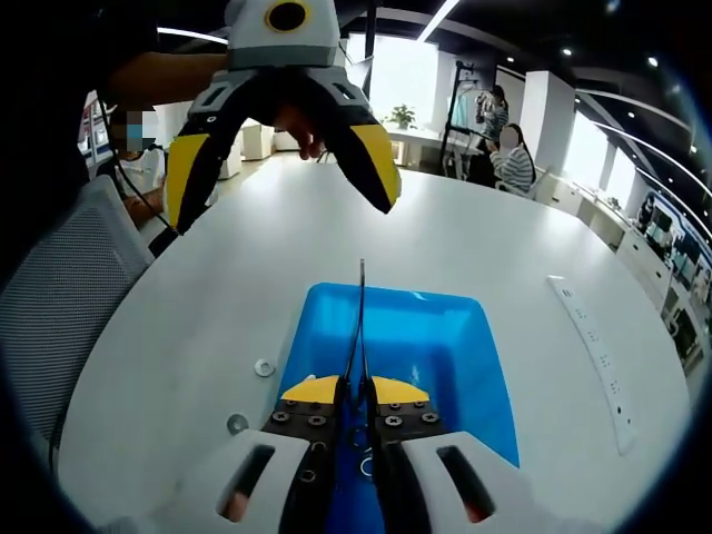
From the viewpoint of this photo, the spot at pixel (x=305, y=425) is 6.5 cm away.
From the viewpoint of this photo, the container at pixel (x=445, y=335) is 17.4 cm away.
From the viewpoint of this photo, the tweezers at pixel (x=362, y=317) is 16.3 cm away.
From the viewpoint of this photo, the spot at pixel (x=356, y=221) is 34.5 cm away.
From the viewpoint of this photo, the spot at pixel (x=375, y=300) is 15.9 cm away.
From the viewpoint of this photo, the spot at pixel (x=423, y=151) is 241.3 cm away.
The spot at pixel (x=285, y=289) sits 22.3 cm from the camera.
